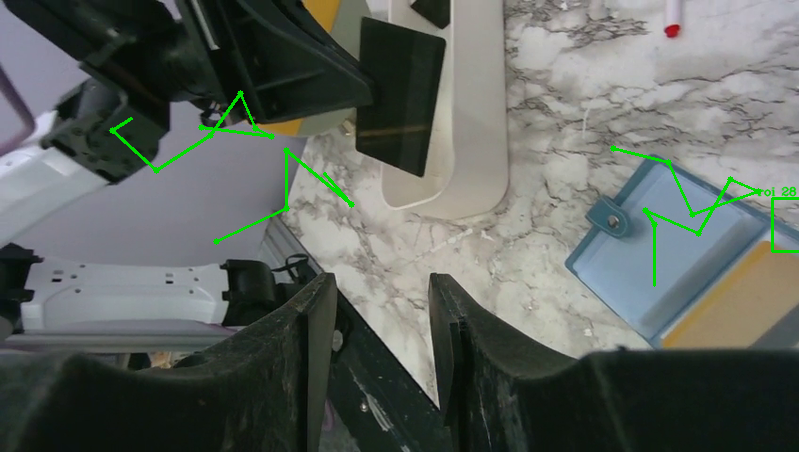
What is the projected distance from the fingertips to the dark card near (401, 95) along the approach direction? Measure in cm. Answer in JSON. {"answer_cm": 12.5}
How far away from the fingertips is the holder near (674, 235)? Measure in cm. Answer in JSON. {"answer_cm": 21.3}
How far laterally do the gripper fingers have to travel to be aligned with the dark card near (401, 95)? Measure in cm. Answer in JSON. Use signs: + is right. {"right_cm": 0.8}
